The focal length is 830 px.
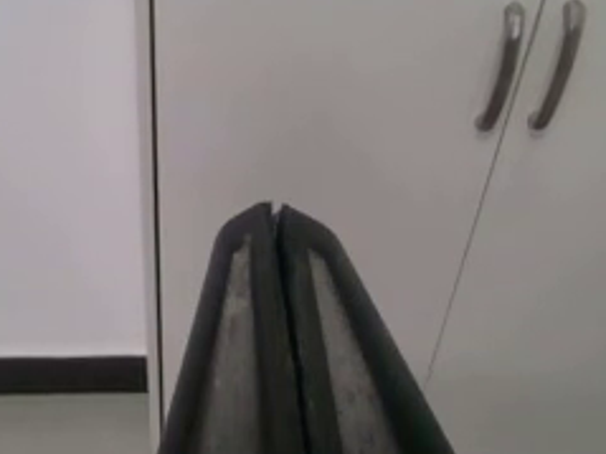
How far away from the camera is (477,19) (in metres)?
0.607

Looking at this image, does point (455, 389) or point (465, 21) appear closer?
point (465, 21)

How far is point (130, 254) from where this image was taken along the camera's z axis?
109.2 cm

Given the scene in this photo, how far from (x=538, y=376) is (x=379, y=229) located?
29.0 centimetres

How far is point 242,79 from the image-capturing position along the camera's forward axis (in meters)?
0.601

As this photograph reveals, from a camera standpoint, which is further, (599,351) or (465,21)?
(599,351)

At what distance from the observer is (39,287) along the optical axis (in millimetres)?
1107

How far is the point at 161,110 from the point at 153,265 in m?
0.149

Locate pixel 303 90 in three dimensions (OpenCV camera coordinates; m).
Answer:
(-0.002, -0.099, 0.618)

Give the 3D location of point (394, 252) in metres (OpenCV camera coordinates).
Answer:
(0.077, 0.023, 0.741)

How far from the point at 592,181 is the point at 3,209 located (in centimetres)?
68.1

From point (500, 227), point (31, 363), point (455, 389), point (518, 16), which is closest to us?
point (518, 16)

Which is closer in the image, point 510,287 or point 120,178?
point 510,287

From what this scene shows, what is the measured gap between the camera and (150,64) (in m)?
0.564

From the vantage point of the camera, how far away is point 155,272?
27.59 inches

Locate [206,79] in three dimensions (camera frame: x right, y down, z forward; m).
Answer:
(-0.071, -0.105, 0.597)

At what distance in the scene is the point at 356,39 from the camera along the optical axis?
0.600 m

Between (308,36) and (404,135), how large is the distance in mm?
119

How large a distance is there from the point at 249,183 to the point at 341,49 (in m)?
0.129

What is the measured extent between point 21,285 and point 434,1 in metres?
0.733

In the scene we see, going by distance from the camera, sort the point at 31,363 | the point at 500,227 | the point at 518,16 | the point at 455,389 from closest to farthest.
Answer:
the point at 518,16
the point at 500,227
the point at 455,389
the point at 31,363

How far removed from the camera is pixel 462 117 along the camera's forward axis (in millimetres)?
659

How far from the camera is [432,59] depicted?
0.621 m
